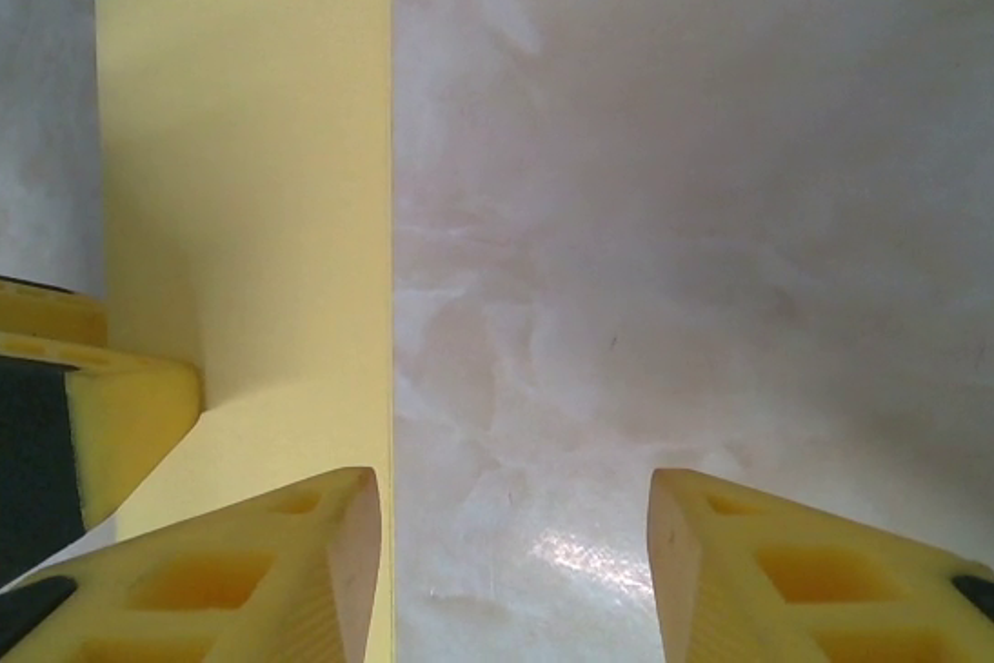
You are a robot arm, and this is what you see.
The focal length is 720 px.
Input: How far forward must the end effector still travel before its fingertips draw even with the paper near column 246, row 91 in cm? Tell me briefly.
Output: Estimated 11.5 centimeters.
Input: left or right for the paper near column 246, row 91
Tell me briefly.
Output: Left, no doubt.
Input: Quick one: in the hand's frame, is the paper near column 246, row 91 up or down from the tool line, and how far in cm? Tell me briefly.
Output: Around 2.5 centimeters up, I think.
